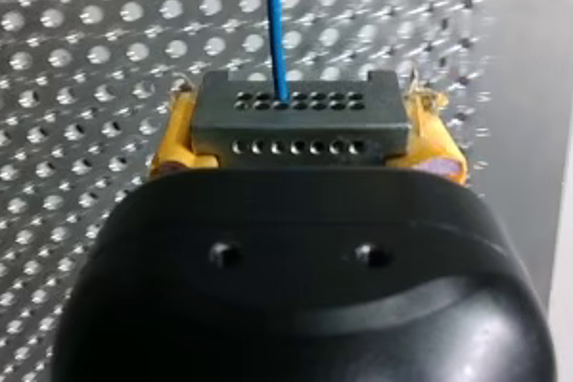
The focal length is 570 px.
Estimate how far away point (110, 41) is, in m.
0.297
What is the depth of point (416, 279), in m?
0.070
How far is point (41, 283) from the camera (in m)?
0.346
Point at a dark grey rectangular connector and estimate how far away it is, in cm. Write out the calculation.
Location: (342, 125)
Edge pixels: (194, 119), (407, 119)
Apparent size = 407 − 194 = 213 px
Physical size ≈ 4.7 cm
Distance = focal length × physical size / apparent size = 570 × 4.7 / 213 = 12.6 cm
